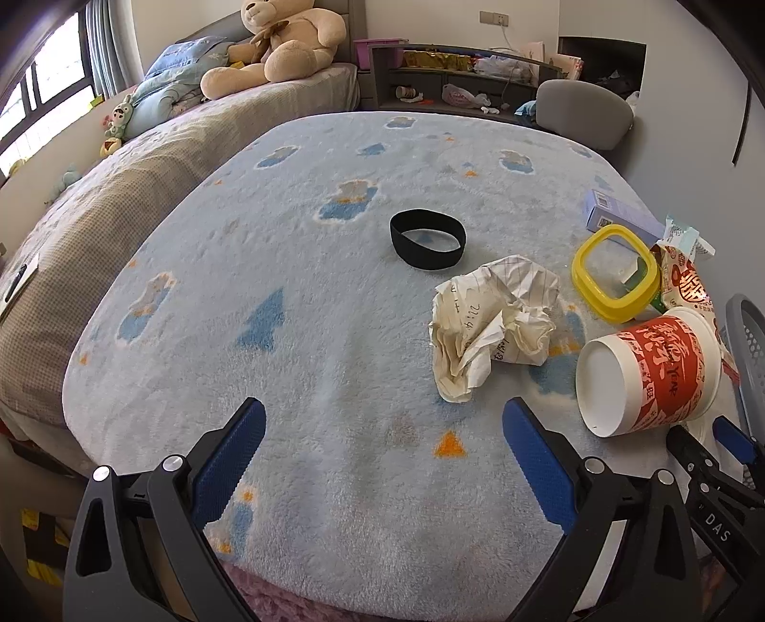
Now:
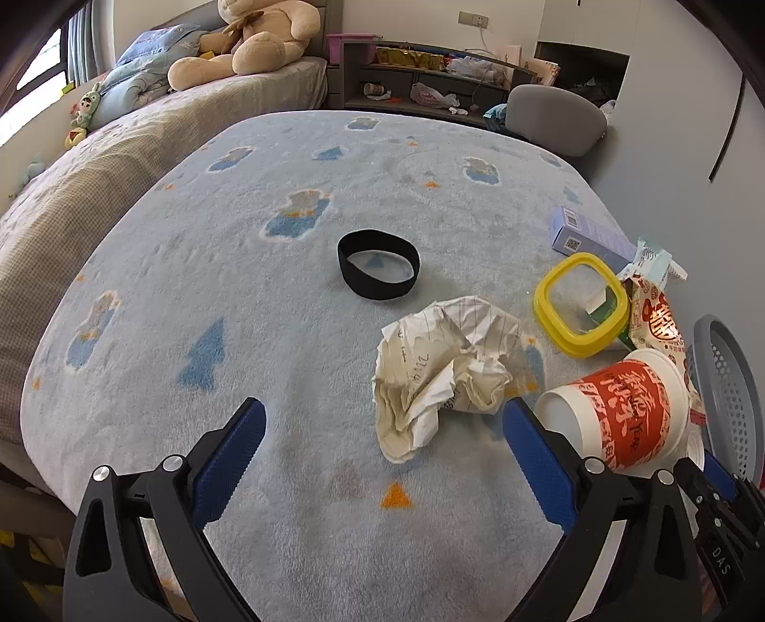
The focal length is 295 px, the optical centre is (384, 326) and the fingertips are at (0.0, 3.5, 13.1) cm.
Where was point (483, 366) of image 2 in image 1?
[528, 316]
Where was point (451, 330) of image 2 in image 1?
[498, 287]
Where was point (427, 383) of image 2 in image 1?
[479, 333]
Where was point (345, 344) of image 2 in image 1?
[400, 307]
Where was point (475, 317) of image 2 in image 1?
[519, 274]
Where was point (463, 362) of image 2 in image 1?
[510, 314]
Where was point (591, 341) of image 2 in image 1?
[626, 304]
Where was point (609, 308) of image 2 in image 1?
[641, 276]
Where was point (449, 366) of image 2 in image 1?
[498, 315]
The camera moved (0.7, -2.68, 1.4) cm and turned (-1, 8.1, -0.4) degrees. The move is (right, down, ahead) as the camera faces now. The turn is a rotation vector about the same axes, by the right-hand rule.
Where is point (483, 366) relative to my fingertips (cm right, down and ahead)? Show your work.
Same point in image 1: (528, 316)
Lens distortion: small
Corrected for the turn = (528, 316) rotated by (1, -8.1, 0.4) degrees = (480, 312)
Disparity in y = 312 - 366 = -54 px
Pixels from centre = 312 - 326 = -14 px
Depth = (focal length * move down - pixels from centre * move ahead) / disparity = (295 * (-2.68) - (-14) * 1.4) / (-54) = (-790.6 - (-19.6)) / (-54) = -771 / (-54) = 14.3 cm
Right of the camera ≈ 5.0 cm
Down from the camera ≈ 2.0 cm
Offset = (right, down, depth) - fingertips = (5.0, 2.0, 14.3) - (0.0, 3.5, 13.1) = (5.0, -1.5, 1.2) cm
Would closing now pinch that exact spot? no
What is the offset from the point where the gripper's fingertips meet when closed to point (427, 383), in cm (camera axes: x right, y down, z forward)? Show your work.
Same point in image 1: (479, 333)
Lens distortion: small
Corrected for the turn = (479, 333) rotated by (1, -8.1, 0.4) degrees = (435, 328)
Disparity in y = 328 - 383 = -55 px
Pixels from centre = 328 - 326 = 2 px
Depth = (focal length * move down - pixels from centre * move ahead) / disparity = (295 * (-2.68) - 2 * 1.4) / (-55) = (-790.6 - 2.8) / (-55) = -793.4 / (-55) = 14.4 cm
Right of the camera = (x - centre x) * depth / focal length = (427 - 384) * 14.4 / 295 = 2.1 cm
Down from the camera = (y - centre y) * depth / focal length = (383 - 326) * 14.4 / 295 = 2.8 cm
Offset = (right, down, depth) - fingertips = (2.1, 2.8, 14.4) - (0.0, 3.5, 13.1) = (2.1, -0.7, 1.3) cm
Would closing now pinch that exact spot? maybe
